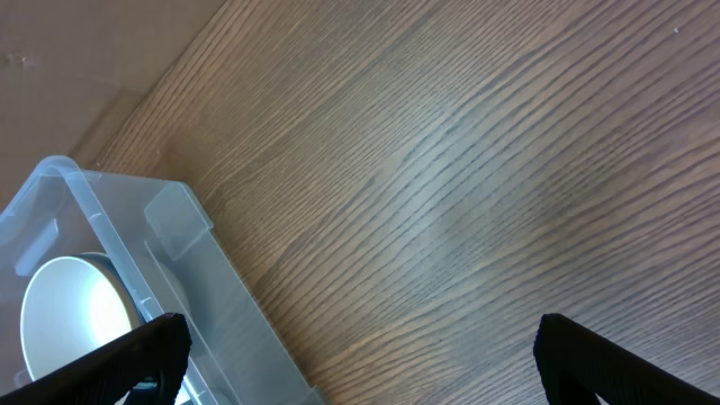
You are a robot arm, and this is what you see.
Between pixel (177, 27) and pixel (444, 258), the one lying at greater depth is pixel (177, 27).
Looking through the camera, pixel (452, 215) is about 32 cm away.
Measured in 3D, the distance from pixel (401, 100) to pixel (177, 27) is 25 cm.
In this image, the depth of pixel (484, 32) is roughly 30 cm.
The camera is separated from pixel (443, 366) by 33 cm.
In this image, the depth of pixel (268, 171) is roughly 38 cm.
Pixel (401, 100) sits 33 cm from the camera.
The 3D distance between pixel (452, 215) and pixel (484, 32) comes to 16 cm.
